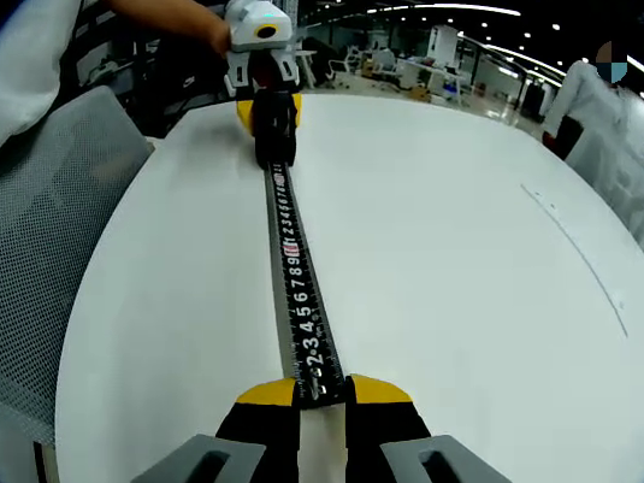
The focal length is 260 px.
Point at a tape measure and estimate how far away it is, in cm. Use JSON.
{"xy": [319, 377], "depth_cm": 11.1}
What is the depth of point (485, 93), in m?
3.764
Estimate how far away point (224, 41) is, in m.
0.257
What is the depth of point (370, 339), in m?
0.146
